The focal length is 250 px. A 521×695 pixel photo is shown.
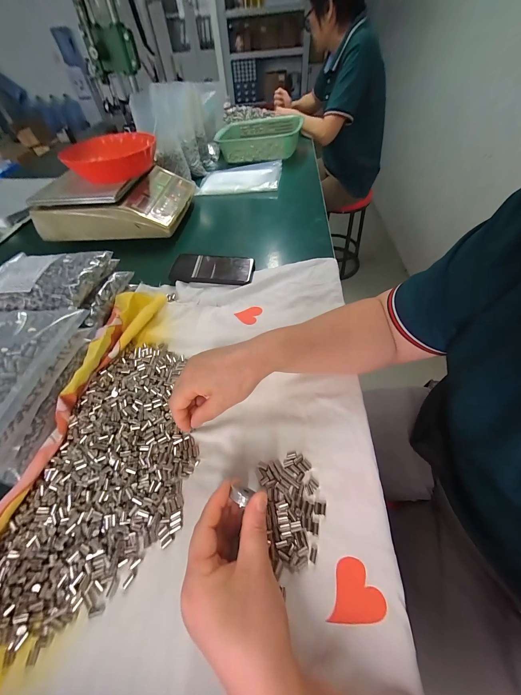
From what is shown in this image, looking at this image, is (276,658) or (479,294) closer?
(276,658)

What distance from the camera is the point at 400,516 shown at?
0.382 meters

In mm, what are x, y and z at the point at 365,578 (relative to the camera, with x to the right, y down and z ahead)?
(91, 199, 215)

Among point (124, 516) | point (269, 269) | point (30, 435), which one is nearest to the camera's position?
point (124, 516)

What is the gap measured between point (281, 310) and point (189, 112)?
775mm

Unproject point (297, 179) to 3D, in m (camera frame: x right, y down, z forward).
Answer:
(0.125, -0.563, 0.836)

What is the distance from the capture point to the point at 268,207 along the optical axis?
0.752 meters

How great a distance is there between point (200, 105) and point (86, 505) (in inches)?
45.36

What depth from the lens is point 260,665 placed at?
0.145 m

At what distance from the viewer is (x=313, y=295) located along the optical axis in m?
0.438

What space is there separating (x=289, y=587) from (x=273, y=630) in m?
0.069

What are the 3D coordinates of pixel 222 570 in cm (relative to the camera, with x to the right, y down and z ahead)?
(-2.7, 16.0, 17.9)

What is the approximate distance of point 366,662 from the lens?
18.7cm

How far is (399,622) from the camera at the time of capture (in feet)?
0.651

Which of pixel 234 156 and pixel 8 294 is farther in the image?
pixel 234 156

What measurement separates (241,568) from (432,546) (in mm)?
310

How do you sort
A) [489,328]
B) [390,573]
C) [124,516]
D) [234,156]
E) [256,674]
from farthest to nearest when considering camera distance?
[234,156] → [124,516] → [390,573] → [489,328] → [256,674]

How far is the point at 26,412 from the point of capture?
0.277 meters

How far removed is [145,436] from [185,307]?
0.734 ft

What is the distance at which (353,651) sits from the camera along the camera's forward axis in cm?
19.0

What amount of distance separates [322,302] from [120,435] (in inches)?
13.84

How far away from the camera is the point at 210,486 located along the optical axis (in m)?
0.272

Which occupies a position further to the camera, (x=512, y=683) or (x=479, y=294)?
(x=512, y=683)
